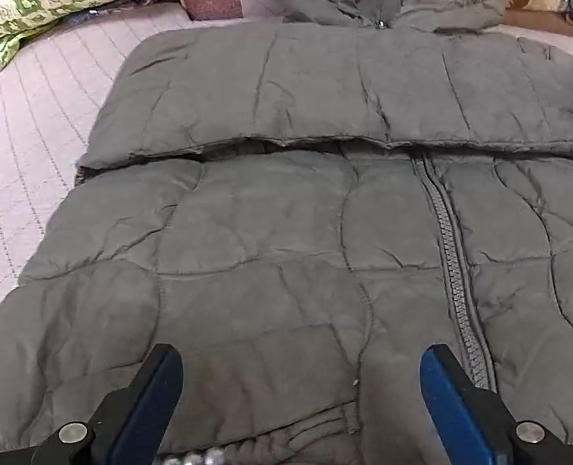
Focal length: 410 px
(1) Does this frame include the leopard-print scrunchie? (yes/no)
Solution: No.
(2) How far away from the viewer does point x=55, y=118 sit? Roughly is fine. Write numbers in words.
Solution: Three hundred seventy-six millimetres.
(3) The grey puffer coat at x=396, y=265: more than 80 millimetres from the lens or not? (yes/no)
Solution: Yes.
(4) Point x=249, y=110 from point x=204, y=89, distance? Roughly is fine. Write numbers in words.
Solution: Forty-seven millimetres.
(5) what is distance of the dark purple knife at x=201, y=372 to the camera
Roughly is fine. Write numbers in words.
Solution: Not in frame.
